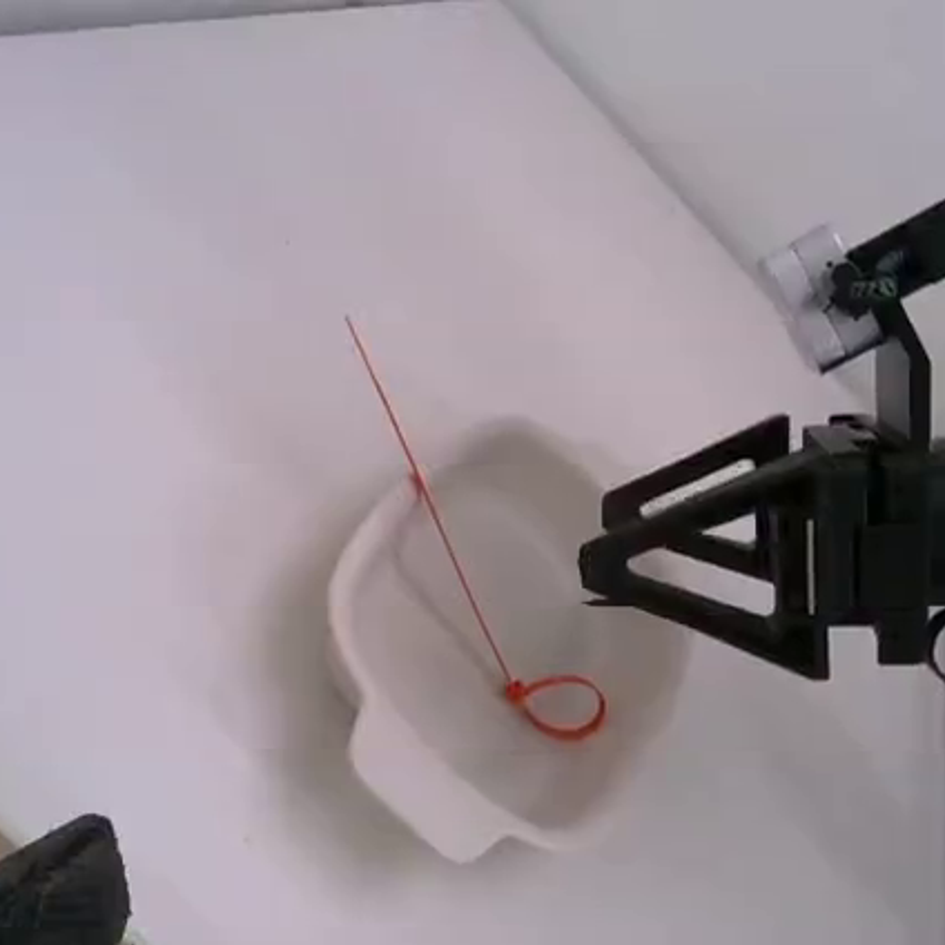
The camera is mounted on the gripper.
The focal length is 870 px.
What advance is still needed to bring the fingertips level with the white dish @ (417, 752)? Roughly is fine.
15 centimeters

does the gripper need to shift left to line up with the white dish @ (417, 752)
yes

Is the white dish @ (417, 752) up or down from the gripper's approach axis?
down

